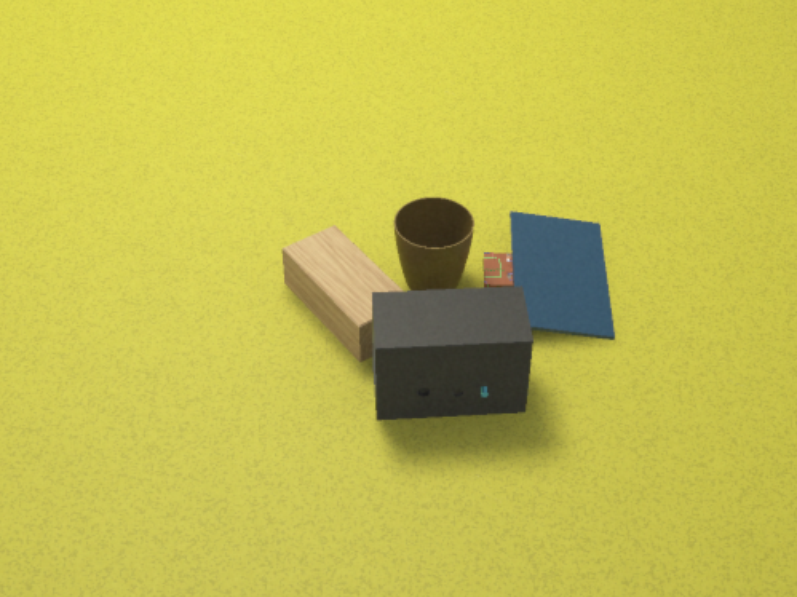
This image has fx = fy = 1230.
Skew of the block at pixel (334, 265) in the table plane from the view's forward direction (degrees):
36 degrees
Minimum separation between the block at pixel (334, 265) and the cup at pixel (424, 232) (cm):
2.5 centimeters
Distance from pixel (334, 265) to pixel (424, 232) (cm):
10.1 centimeters
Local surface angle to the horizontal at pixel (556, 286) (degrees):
8 degrees
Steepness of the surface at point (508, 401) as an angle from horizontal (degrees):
90 degrees
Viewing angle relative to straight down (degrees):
46 degrees
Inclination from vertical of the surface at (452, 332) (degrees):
90 degrees
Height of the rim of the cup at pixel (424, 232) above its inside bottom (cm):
6.4 centimeters
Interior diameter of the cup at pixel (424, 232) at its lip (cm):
6.8 centimeters
